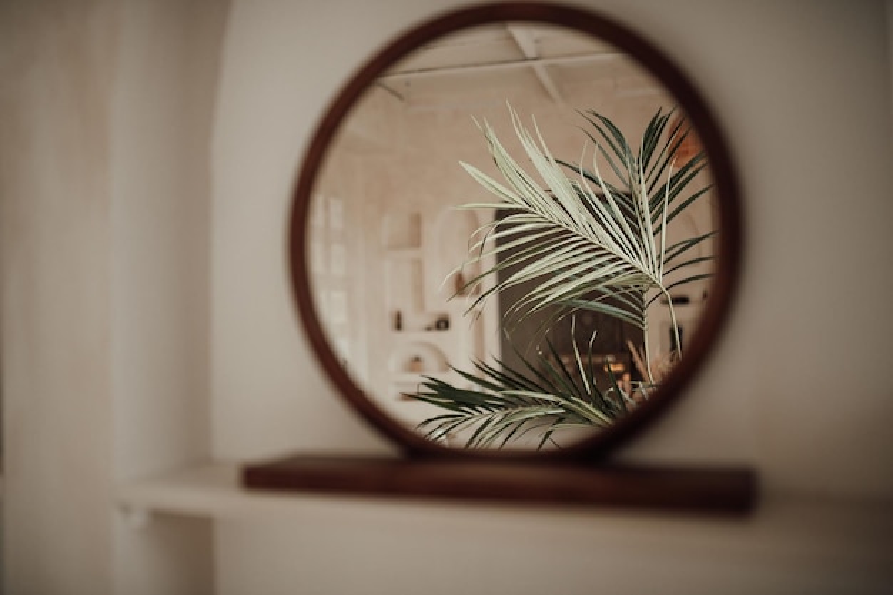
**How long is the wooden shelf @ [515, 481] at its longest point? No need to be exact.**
56 cm

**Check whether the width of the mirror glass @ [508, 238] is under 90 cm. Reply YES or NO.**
YES

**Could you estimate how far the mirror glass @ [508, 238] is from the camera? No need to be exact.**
112 cm

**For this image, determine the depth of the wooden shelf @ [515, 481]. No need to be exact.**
102 cm

